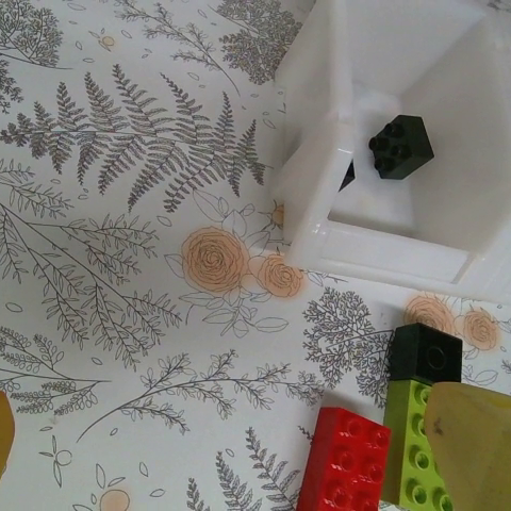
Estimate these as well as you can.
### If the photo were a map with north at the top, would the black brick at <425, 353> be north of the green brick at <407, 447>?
yes

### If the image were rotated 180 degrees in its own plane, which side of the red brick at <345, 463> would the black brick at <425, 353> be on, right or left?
left

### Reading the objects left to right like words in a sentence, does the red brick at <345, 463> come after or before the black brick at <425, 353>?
before

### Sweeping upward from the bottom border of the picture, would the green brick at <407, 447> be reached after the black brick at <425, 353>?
no

